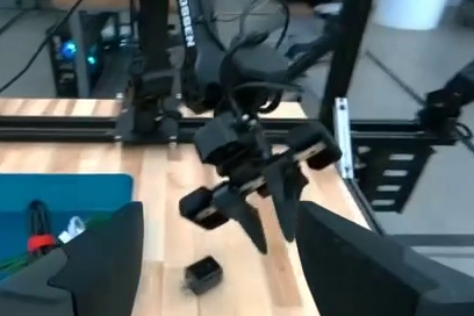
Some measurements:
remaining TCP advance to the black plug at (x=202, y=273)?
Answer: Approximately 0.293 m.
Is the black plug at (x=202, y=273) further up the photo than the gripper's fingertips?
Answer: No.
